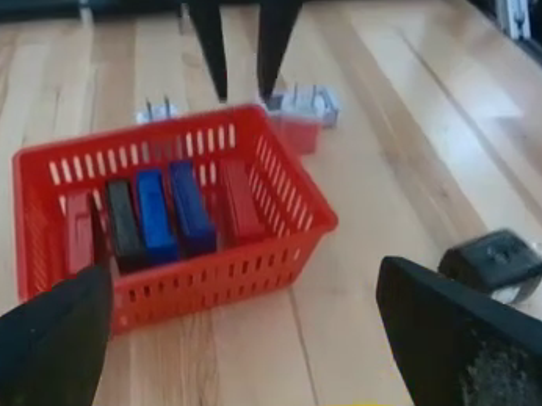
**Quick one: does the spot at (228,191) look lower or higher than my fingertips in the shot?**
higher

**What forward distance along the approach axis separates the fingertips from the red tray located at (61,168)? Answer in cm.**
19.1 cm

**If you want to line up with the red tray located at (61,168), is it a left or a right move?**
left

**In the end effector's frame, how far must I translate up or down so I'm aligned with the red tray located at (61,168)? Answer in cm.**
3.6 cm down

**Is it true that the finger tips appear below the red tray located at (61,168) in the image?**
yes

